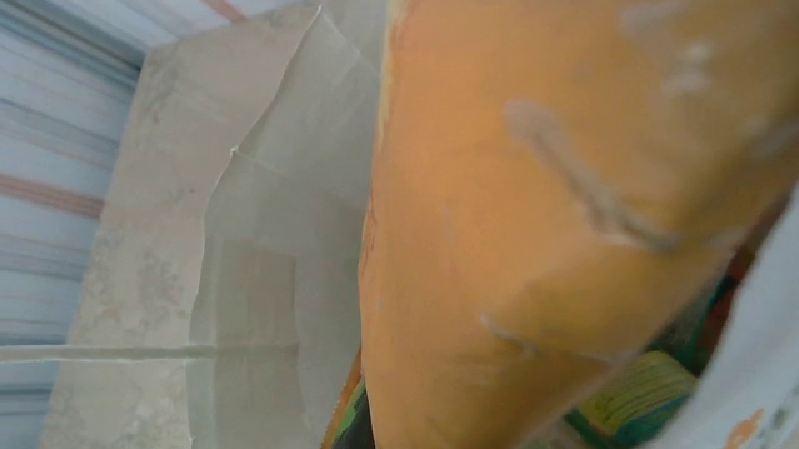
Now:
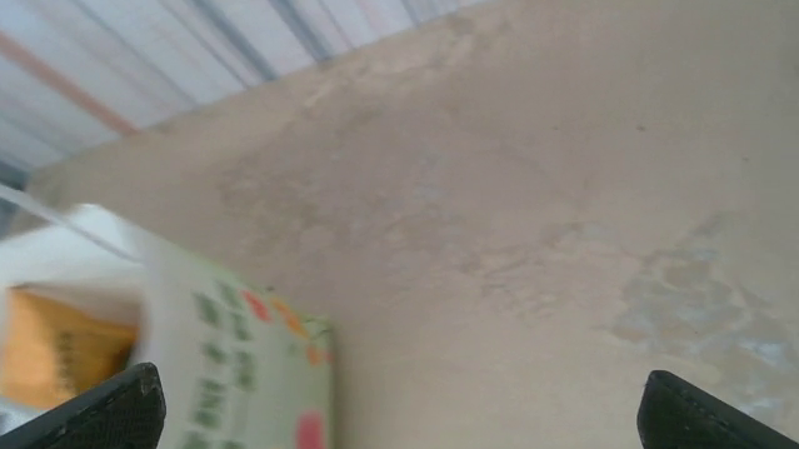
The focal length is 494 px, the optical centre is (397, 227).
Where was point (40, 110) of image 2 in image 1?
out of view
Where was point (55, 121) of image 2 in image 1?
[164, 3]
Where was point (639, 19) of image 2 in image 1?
out of view
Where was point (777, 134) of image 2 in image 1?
out of view
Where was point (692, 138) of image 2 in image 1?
out of view
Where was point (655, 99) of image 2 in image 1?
out of view
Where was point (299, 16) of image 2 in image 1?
out of view
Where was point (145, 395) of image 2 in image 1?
on the gripper
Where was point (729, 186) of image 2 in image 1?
out of view
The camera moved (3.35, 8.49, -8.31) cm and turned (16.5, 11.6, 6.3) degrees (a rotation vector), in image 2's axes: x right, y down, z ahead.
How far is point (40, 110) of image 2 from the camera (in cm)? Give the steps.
Same point in image 1: out of view, so can't triangulate
Estimated depth ≈ 71.1 cm
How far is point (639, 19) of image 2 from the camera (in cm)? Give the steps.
Same point in image 1: out of view, so can't triangulate
Estimated depth ≈ 45.2 cm
